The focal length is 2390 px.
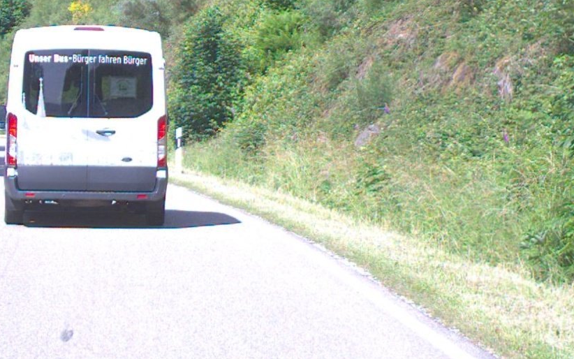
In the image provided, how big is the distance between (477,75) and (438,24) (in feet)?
17.3

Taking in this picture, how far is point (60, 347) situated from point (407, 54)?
1604 inches

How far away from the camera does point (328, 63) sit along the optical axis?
199 feet

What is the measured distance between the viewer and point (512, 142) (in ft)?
111

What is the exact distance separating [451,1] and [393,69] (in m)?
6.35

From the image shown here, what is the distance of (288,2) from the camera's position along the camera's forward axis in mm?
73896

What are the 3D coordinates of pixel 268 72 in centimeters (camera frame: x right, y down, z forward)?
(-53, -303, 6807)

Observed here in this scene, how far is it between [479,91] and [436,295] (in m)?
30.0

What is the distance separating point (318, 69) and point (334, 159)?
21.4 meters

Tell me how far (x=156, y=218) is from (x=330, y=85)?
2941 cm

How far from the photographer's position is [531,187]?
27922 mm

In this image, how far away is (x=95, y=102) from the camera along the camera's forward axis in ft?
92.6

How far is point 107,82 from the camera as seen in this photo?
1114 inches

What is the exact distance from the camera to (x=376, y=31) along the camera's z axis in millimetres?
59044

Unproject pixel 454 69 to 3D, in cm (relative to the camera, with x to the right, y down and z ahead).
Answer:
(355, -231, 5070)

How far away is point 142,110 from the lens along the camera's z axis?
28.3 metres

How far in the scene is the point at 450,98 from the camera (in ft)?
163

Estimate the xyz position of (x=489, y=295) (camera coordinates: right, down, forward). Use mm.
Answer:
(1584, 905, 18866)
